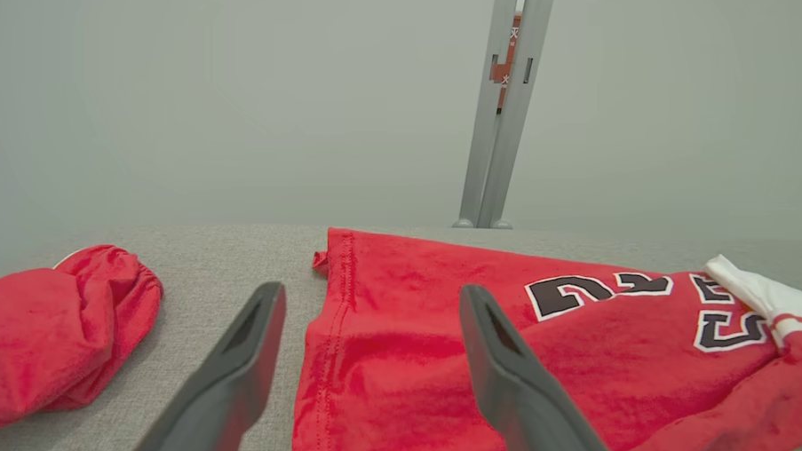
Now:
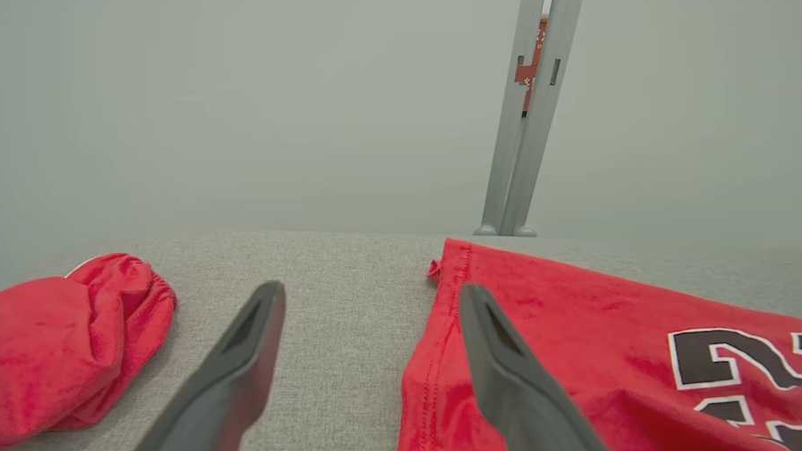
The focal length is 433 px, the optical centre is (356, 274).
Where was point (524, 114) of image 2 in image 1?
[499, 111]
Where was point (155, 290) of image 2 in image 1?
[142, 279]
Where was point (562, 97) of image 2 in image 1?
[534, 94]
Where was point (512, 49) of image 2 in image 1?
[487, 47]
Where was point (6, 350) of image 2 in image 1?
[1, 335]
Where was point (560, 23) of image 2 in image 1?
[533, 22]
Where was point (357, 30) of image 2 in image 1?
[336, 28]
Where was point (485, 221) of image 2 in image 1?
[462, 215]
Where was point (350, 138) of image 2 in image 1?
[330, 133]
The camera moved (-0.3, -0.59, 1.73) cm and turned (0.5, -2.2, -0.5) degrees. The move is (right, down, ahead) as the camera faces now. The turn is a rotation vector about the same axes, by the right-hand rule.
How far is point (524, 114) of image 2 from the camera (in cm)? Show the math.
Match in image 1: (499, 111)
Lens distortion: small
With the camera's turn undone = (499, 111) rotated by (-0.5, 2.2, 0.5) degrees = (519, 114)
Disparity in x = 519 − 524 = -5 px, too small to triangulate
Depth by eye ≈ 64.0 cm
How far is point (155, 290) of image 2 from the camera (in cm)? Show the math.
Match in image 1: (142, 279)
Lens distortion: small
With the camera's turn undone = (142, 279) rotated by (-0.5, 2.2, 0.5) degrees = (162, 281)
Disparity in y = 281 − 290 = -9 px, too small to triangulate
Depth by eye ≈ 28.0 cm
